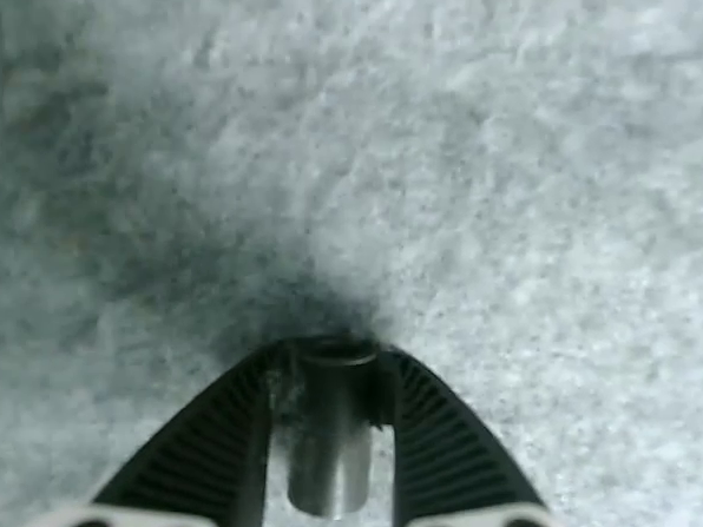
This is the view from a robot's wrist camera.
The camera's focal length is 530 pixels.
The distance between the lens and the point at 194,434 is 9.1 cm.
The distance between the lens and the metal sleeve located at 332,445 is 10.6 cm.
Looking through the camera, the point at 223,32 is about 10.4 cm away.
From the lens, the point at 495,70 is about 10.4 cm away.
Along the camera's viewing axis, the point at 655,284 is 11.2 cm out.
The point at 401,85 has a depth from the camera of 10.4 cm.
